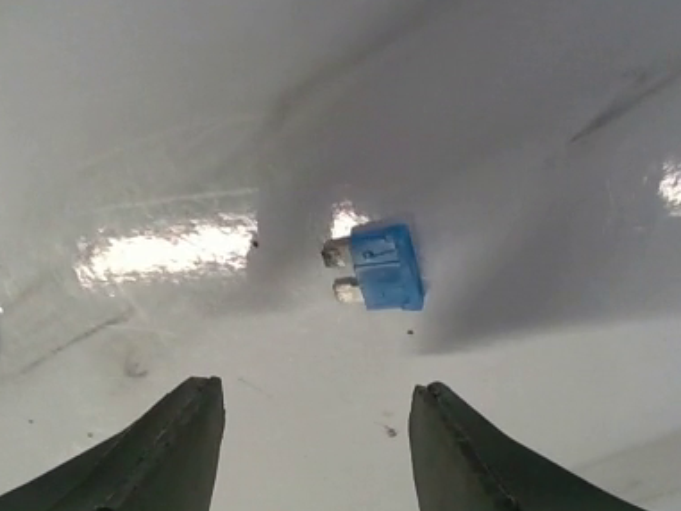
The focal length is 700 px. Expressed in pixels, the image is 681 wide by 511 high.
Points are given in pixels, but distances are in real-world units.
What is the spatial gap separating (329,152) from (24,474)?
0.491 feet

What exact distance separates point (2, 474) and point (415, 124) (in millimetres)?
172

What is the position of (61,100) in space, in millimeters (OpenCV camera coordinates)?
(-56, -31, 141)

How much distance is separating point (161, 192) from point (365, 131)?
46mm

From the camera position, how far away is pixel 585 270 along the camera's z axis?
5.63 inches

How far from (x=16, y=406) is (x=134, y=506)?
134 mm

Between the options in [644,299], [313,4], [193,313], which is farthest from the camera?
[193,313]

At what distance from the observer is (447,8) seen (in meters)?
0.121

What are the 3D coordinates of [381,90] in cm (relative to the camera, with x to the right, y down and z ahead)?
(0.7, -3.0, 13.0)

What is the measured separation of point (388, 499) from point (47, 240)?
4.39 inches

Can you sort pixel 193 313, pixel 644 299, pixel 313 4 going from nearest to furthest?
pixel 313 4, pixel 644 299, pixel 193 313

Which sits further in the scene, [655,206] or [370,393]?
[370,393]

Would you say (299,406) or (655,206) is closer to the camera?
(655,206)

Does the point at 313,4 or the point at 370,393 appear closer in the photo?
the point at 313,4

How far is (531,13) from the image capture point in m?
0.120

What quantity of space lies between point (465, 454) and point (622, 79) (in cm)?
7.0

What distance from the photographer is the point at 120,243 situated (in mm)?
158

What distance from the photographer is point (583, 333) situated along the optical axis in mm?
151

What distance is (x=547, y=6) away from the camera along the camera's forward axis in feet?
0.389

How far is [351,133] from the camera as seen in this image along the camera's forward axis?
13.6cm

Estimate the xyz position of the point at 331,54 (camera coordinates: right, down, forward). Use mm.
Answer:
(-2, -36, 128)

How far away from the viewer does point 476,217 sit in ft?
0.462

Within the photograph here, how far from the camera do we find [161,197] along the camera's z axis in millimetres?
150
